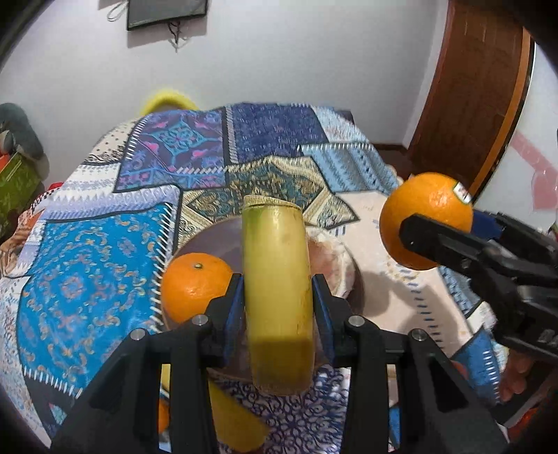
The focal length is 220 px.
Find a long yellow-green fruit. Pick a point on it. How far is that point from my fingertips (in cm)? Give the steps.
Where the fingertips would meet: at (279, 281), depth: about 13.1 cm
Long yellow-green fruit: at (276, 264), depth: about 9.9 cm
Ahead = object depth - fingertip depth = 9.9 - 13.1 = -3.2 cm
Right of the fingertips: about -0.2 cm
Down from the fingertips: about -1.7 cm
Distance = sqrt(ahead^2 + right^2 + down^2) = sqrt((-3.2)^2 + (-0.2)^2 + (-1.7)^2) = 3.6 cm
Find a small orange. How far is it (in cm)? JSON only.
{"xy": [194, 278], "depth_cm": 14.6}
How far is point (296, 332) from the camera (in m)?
0.092
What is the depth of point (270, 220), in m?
0.104
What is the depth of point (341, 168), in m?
0.384
